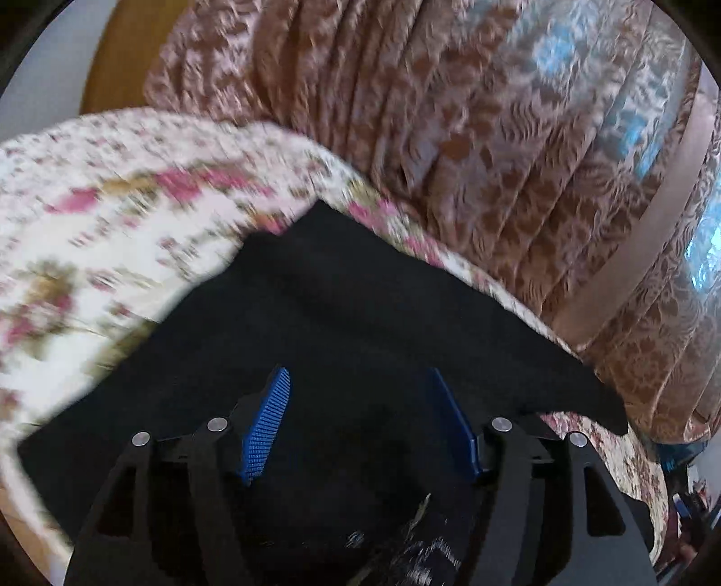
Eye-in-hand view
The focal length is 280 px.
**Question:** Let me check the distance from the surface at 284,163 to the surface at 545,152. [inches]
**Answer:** Around 17.9 inches, point to point.

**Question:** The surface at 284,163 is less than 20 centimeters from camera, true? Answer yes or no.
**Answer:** no

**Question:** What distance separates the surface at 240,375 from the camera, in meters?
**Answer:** About 0.139 meters from the camera.

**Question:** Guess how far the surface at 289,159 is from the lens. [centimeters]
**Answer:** It's roughly 41.2 centimeters from the lens.

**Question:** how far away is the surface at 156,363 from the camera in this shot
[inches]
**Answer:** Around 4.5 inches.

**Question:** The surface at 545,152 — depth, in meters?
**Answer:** Somewhere near 0.354 meters.

